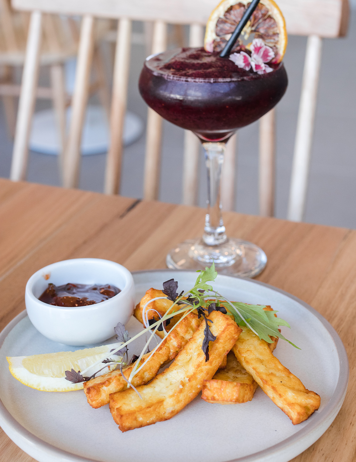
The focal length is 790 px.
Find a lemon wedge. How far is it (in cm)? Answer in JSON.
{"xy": [57, 366], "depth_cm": 45.1}
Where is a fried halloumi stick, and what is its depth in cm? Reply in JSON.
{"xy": [176, 378], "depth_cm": 42.8}
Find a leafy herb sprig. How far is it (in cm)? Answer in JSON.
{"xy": [203, 309], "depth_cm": 45.2}
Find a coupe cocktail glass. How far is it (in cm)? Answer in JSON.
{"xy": [213, 129], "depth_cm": 57.3}
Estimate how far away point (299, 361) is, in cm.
46.6
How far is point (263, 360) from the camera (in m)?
0.437
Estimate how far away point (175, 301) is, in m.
0.472
